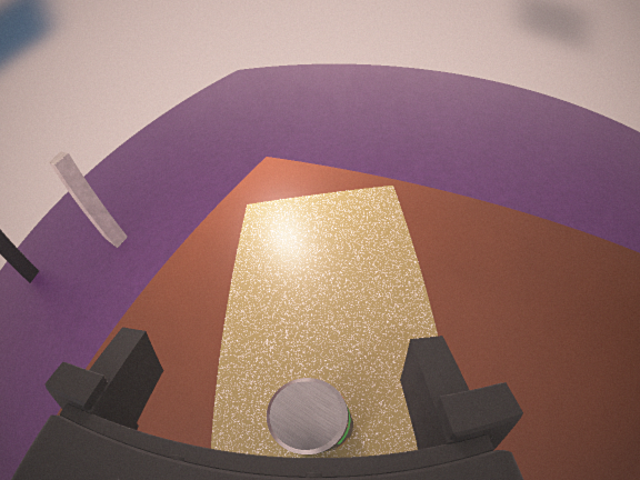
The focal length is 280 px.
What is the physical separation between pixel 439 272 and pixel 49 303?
2785 mm

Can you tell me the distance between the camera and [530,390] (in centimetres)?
25.5

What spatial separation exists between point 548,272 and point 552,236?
0.091 m

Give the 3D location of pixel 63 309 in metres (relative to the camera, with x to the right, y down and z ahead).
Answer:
(-1.993, 0.557, 1.533)

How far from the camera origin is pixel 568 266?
35.2 cm

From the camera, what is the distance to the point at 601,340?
0.846 ft

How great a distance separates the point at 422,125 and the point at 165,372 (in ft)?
8.780

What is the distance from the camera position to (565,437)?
0.650ft

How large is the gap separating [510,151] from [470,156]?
43.8 centimetres

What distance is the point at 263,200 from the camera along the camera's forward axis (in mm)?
567

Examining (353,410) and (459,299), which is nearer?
(353,410)

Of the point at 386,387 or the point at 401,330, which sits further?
the point at 401,330

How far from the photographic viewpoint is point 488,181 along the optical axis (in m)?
1.762

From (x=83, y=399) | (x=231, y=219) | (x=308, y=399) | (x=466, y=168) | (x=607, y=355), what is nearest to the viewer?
(x=83, y=399)

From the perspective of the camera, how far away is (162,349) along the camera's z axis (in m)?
0.373

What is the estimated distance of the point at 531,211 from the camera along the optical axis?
1.521 meters

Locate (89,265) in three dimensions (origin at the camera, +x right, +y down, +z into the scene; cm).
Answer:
(-191.2, 22.0, 181.2)
